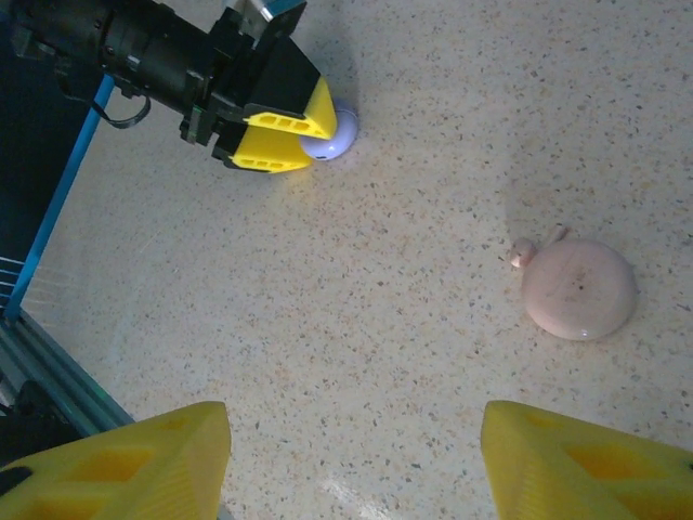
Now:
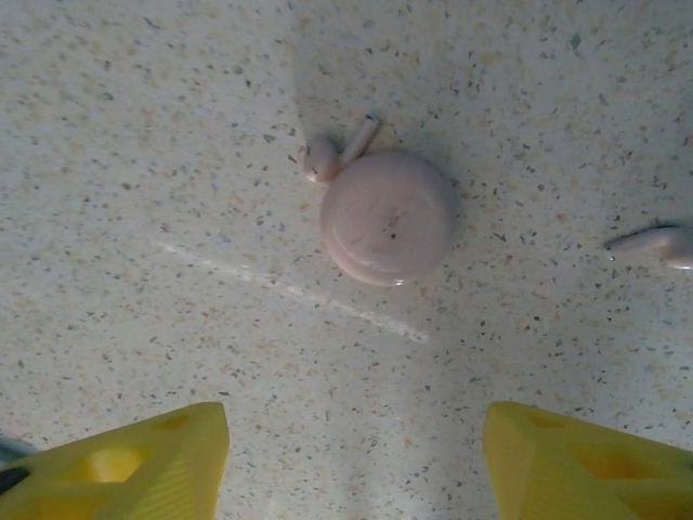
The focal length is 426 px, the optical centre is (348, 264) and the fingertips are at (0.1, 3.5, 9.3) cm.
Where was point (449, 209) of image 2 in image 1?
[630, 279]
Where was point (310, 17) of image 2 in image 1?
[518, 177]
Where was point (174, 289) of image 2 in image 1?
[395, 360]
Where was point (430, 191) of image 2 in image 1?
[612, 261]
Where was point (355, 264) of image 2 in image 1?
[548, 316]
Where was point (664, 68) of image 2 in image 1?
out of view
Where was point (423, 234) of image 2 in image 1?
[606, 286]
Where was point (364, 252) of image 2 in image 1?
[556, 302]
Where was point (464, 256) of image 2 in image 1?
[650, 325]
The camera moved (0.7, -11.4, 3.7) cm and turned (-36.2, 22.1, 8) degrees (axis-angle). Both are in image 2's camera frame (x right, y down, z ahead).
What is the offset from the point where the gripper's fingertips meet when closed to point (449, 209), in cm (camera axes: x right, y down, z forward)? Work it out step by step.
In image 1: (630, 279)
Lens distortion: small
Without the rotation = (630, 279) rotated by (36.2, -22.1, -8) degrees = (444, -37)
Parallax in y = -37 - 209 = -246 px
Pixels from centre = -37 - 264 = -301 px
Depth = (focal length × move down - pixels from centre × move ahead) / parallax = (426 × (-11.4) - (-301) × 3.7) / (-246) = (-4856.4 - (-1113.7)) / (-246) = -3742.7 / (-246) = 15.2 cm
Right of the camera = (x - centre x) × depth / focal length = (449 - 348) × 15.2 / 426 = 3.6 cm
Down from the camera = (y - centre y) × depth / focal length = (209 - 264) × 15.2 / 426 = -2.0 cm
From the fingertips = (right, down, depth) - fingertips = (3.6, -2.0, 15.2) - (0.1, 3.5, 9.3) = (3.5, -5.5, 5.9) cm
Would closing now pinch that exact spot? no
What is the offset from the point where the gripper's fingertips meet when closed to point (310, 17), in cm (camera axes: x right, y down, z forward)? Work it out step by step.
In image 1: (518, 177)
Lens distortion: small
Without the rotation = (518, 177) rotated by (36.2, -22.1, -8) degrees = (332, -202)
Parallax in y = -202 - 17 = -219 px
Pixels from centre = -202 - 264 = -466 px
Depth = (focal length × move down - pixels from centre × move ahead) / parallax = (426 × (-11.4) - (-466) × 3.7) / (-219) = (-4856.4 - (-1724.2)) / (-219) = -3132.2 / (-219) = 14.3 cm
Right of the camera = (x - centre x) × depth / focal length = (310 - 348) × 14.3 / 426 = -1.3 cm
Down from the camera = (y - centre y) × depth / focal length = (17 - 264) × 14.3 / 426 = -8.3 cm
From the fingertips = (right, down, depth) - fingertips = (-1.3, -8.3, 14.3) - (0.1, 3.5, 9.3) = (-1.4, -11.8, 5.0) cm
Would closing now pinch that exact spot? no
